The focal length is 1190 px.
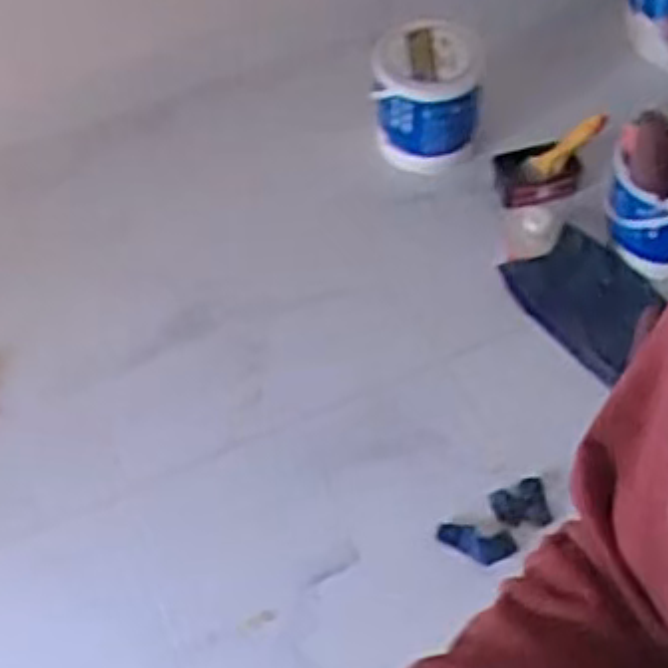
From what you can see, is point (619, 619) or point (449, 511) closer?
point (619, 619)

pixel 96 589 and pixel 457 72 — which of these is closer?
pixel 96 589

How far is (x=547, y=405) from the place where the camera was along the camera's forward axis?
1686 millimetres

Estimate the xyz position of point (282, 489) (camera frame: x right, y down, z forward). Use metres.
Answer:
(-0.069, 0.210, 1.633)

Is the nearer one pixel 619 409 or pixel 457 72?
pixel 619 409

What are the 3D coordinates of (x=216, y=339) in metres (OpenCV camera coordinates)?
(-0.169, 0.008, 1.732)

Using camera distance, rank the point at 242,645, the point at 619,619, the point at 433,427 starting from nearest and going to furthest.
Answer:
the point at 619,619 < the point at 242,645 < the point at 433,427

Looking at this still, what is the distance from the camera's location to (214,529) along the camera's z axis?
160.4 centimetres

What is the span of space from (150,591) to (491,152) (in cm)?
86.4

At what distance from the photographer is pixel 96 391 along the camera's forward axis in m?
1.74

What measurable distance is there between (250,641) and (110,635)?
0.18 metres

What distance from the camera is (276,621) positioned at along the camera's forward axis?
1.53 metres

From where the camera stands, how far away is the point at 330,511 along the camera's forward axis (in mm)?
1604

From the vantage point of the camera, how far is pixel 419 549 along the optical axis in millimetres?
1577

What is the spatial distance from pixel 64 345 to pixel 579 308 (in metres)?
0.75

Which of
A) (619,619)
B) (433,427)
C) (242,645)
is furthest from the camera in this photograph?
(433,427)

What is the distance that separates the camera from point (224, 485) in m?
1.64

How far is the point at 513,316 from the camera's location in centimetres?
174.5

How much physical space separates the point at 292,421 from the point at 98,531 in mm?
296

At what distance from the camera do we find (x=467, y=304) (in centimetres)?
178.3

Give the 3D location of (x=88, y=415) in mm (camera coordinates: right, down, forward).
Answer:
(-344, 114, 1708)

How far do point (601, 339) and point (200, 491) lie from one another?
61.4 centimetres

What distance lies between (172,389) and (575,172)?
691mm
